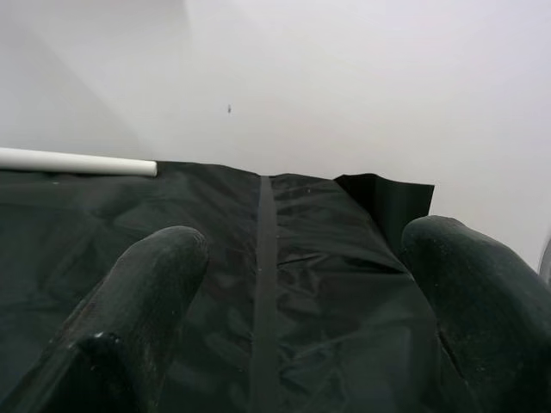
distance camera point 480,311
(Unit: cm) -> In this image, the depth of point 480,311 is roughly 6.8 centimetres.
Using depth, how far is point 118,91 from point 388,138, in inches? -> The distance of point 118,91 from point 388,138 is about 18.2 inches.
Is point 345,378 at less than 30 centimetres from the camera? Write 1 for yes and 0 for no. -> 1
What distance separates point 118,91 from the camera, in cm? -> The depth of point 118,91 is 57.3 centimetres.
